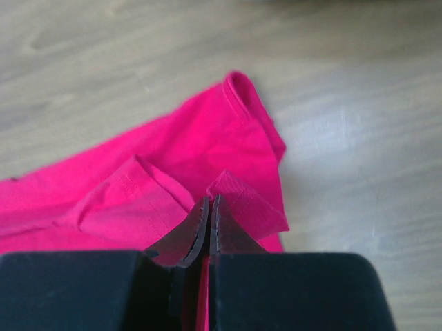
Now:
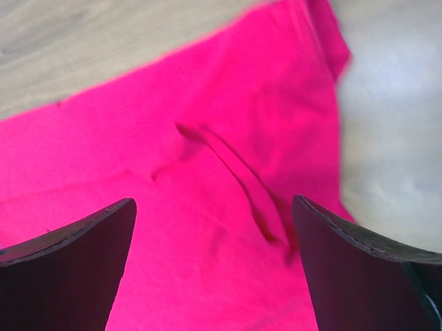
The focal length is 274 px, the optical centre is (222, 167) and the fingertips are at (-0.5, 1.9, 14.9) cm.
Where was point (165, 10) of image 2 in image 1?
[126, 104]
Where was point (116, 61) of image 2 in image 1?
[76, 146]
